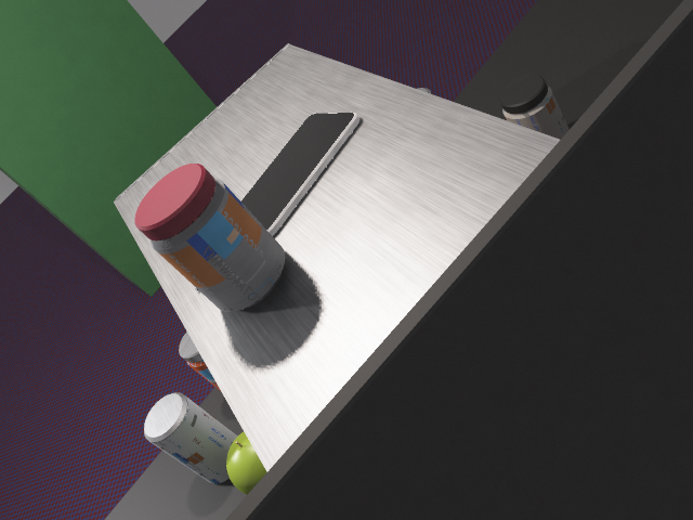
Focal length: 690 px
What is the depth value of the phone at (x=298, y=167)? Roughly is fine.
about 60 cm
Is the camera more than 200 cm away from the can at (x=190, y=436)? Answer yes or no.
no
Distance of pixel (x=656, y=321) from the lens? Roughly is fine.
about 27 cm
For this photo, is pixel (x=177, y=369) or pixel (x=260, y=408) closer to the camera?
pixel (x=260, y=408)
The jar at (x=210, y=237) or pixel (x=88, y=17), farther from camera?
pixel (x=88, y=17)
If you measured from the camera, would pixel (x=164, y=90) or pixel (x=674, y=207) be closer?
pixel (x=674, y=207)
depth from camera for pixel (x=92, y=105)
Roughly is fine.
about 246 cm
